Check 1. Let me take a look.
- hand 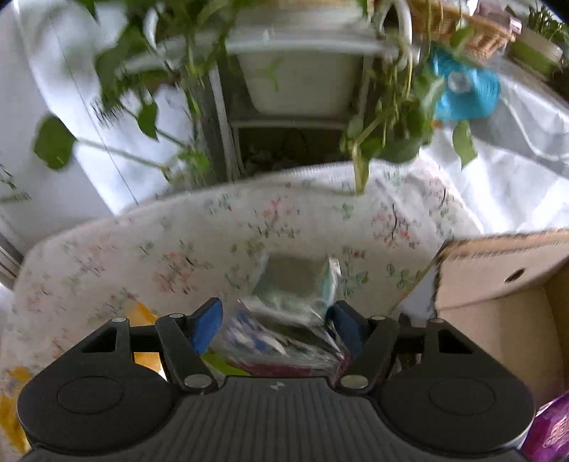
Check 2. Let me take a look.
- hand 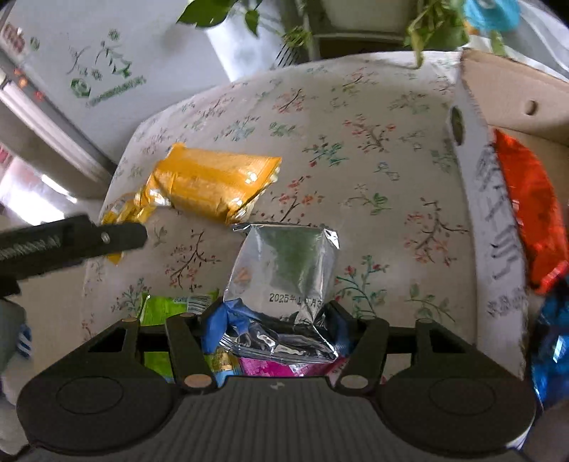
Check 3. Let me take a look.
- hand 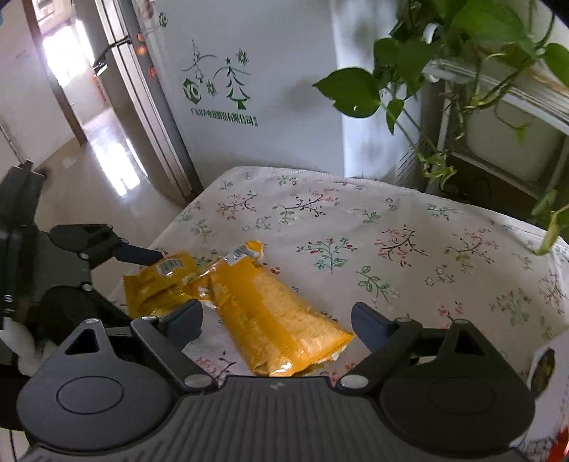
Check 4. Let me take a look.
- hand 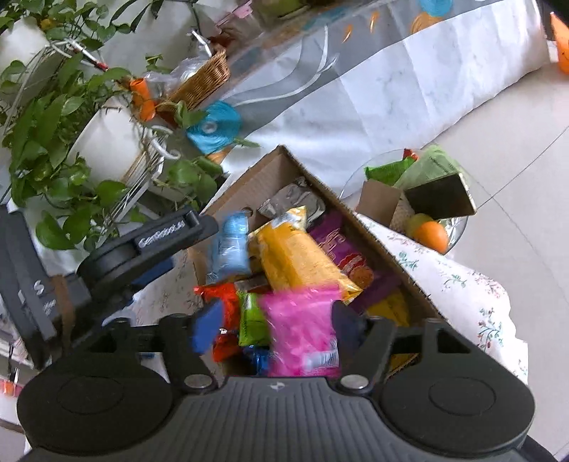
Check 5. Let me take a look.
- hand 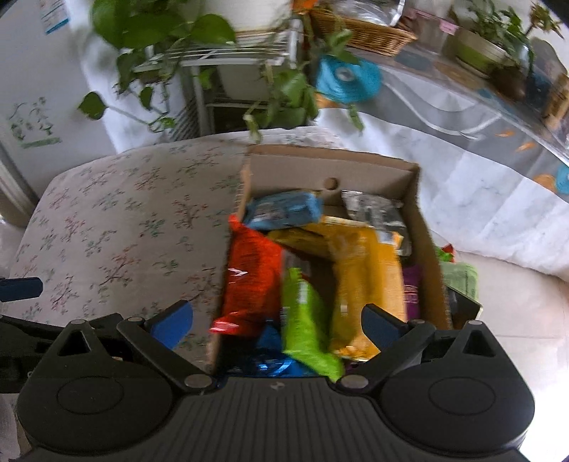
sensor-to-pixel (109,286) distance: 26.1 centimetres
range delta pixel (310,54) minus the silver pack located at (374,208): 6.1 centimetres
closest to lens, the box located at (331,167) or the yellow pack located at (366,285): the yellow pack
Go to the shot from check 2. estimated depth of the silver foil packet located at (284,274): 12.5 centimetres
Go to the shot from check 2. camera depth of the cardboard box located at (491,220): 12.5 centimetres
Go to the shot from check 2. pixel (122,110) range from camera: 41.9 centimetres
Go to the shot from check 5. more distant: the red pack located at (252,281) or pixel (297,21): pixel (297,21)
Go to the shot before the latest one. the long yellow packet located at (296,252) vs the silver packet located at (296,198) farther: the silver packet
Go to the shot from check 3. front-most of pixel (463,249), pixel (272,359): pixel (272,359)
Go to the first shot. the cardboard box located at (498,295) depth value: 14.9 centimetres
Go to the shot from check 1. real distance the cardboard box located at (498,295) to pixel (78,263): 39.7 centimetres
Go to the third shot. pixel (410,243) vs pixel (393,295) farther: pixel (410,243)
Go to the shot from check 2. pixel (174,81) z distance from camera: 33.5 centimetres
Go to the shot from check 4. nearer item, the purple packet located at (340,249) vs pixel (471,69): the purple packet located at (340,249)
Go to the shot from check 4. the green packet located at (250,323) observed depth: 22.3 centimetres
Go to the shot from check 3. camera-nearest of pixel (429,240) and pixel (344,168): pixel (429,240)
